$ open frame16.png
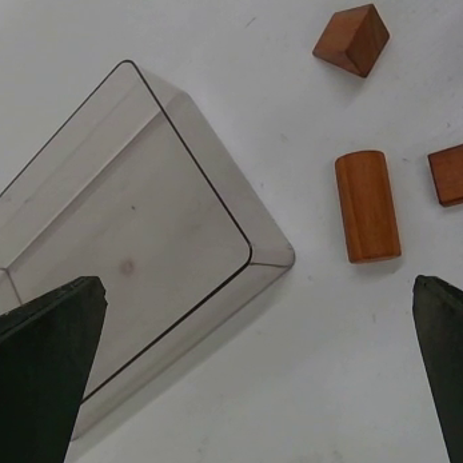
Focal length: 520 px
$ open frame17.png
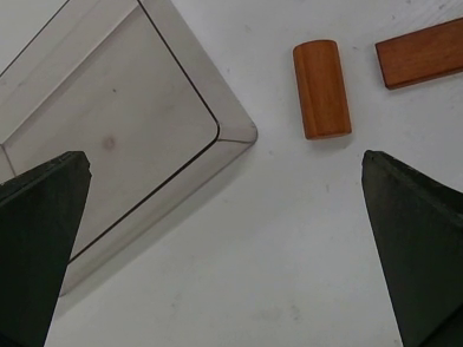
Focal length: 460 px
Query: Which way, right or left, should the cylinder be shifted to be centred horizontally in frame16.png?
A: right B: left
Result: B
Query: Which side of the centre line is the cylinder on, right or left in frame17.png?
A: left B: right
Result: B
